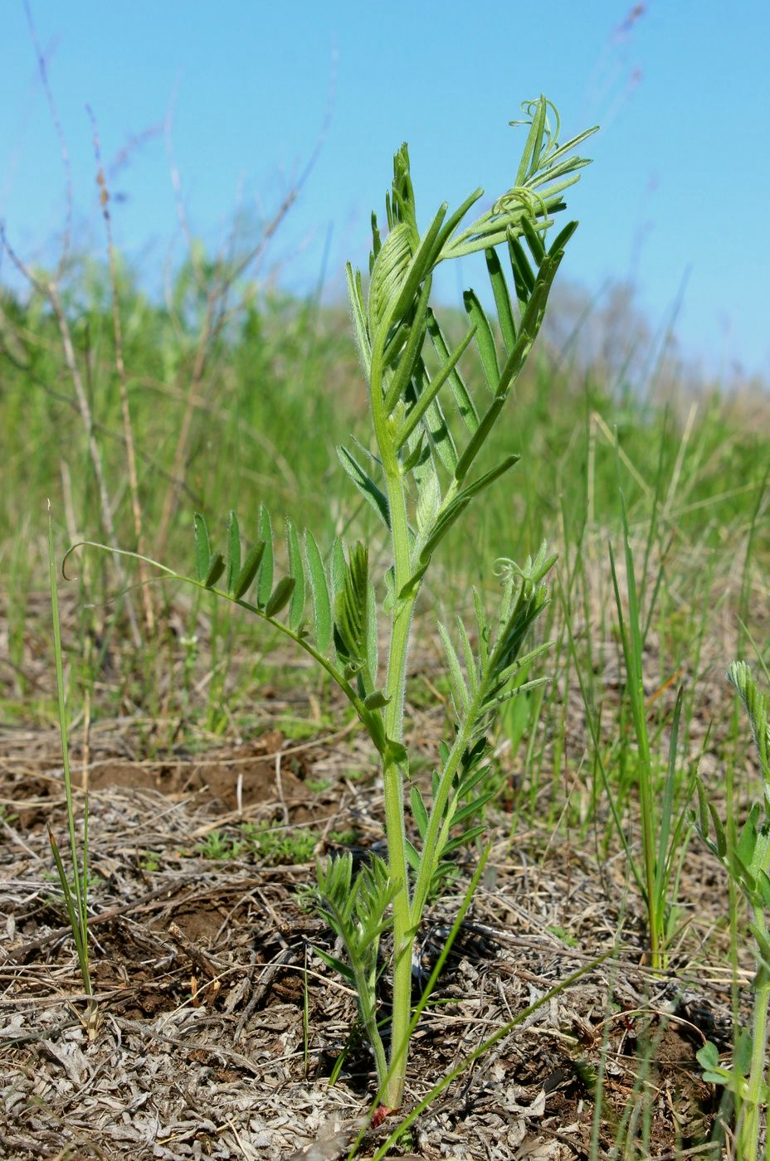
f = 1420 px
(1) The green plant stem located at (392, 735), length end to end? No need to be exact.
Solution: About 0.19 metres, I think.
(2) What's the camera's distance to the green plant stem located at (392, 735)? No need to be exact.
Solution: Maybe 0.34 metres.
